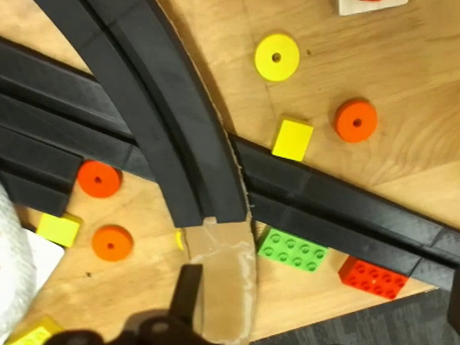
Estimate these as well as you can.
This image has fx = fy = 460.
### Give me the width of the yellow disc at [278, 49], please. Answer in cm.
It measures about 3.5 centimeters.

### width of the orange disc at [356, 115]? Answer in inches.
Around 1.4 inches, I'd say.

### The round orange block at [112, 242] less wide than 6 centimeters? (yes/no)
Yes

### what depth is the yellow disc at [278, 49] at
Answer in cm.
The camera is 36.9 centimeters from the yellow disc at [278, 49].

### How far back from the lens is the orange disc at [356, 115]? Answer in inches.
The depth is 15.7 inches.

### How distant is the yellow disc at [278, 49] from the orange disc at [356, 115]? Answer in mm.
I get 89 millimeters.

